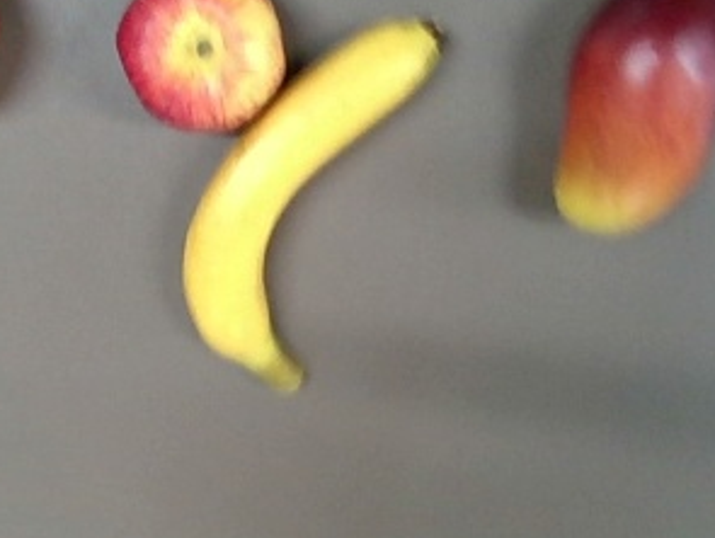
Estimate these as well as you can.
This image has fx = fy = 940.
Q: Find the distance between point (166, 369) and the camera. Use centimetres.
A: 48.9 centimetres
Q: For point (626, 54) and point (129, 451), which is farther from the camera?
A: point (129, 451)
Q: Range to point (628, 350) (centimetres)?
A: 49.3 centimetres
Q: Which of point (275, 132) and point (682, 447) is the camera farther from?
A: point (682, 447)
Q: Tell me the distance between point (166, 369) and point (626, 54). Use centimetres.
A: 26.7 centimetres
